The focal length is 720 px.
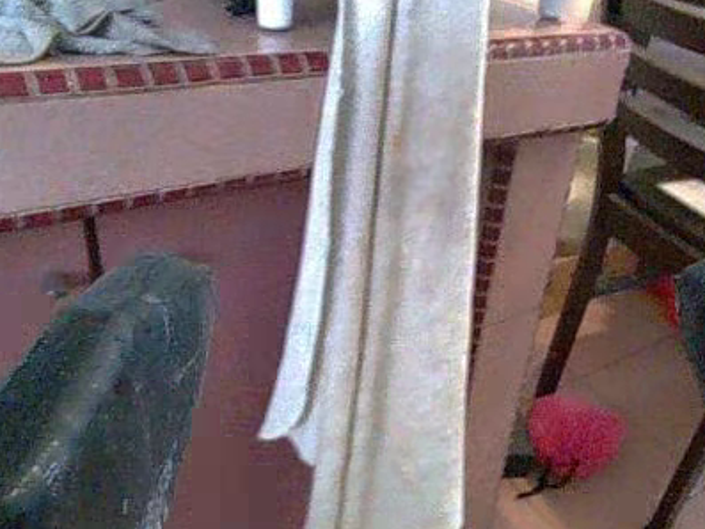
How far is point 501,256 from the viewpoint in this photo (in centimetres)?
68.2

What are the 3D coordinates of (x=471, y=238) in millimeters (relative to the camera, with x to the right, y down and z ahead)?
(86, -19, 510)

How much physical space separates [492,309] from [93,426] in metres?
0.68

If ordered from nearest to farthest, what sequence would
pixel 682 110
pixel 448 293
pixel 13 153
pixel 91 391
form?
pixel 91 391, pixel 13 153, pixel 448 293, pixel 682 110

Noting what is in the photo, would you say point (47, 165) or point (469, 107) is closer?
point (47, 165)

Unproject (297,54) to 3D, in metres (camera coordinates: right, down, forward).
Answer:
(-0.035, -0.132, 0.443)

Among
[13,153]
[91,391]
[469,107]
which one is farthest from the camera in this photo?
[469,107]

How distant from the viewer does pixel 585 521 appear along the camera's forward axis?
101.5 cm

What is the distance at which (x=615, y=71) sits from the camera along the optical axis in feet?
1.96

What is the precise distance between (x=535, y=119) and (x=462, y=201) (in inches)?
5.03

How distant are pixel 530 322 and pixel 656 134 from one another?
12.20 inches

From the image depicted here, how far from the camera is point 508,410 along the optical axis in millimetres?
839

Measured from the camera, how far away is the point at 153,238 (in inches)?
19.78

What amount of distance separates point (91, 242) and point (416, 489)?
33.6cm

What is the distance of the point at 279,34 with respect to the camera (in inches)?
18.83

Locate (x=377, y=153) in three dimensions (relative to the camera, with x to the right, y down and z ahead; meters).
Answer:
(0.016, -0.074, 0.469)

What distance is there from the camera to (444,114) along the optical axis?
18.18 inches

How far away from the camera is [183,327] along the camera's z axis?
0.284 feet

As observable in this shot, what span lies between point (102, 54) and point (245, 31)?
10.8 centimetres

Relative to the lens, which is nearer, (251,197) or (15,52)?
(15,52)

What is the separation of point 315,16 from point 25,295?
281 millimetres

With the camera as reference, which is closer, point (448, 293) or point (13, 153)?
point (13, 153)

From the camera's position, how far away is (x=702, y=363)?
0.09m
